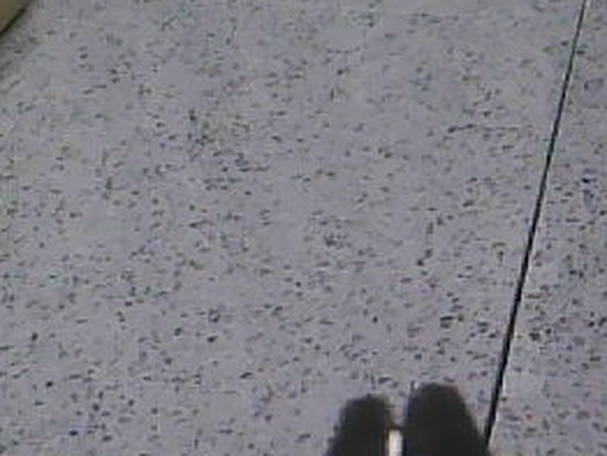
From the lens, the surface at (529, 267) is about 31 cm away.
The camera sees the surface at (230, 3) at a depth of 43 cm.
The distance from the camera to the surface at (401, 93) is 37 cm.
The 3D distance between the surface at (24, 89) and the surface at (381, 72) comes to 13 cm.
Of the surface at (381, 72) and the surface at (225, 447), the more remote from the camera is the surface at (381, 72).
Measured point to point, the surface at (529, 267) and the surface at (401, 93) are 9 cm apart.
